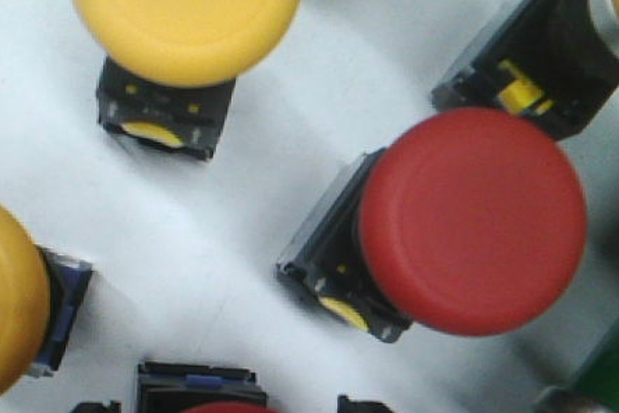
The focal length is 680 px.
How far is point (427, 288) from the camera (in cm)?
11.3
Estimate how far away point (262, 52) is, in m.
0.113
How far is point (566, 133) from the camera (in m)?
0.164
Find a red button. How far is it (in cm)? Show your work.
Pixel: (473, 214)
Endpoints: (423, 323), (524, 120)
Size in the image = sqrt((524 - 423)**2 + (323 - 120)**2) = 227 px
Real size ~ 3.8 cm
Distance = focal length * real size / size in the image = 680 * 3.8 / 227 = 11.4 cm
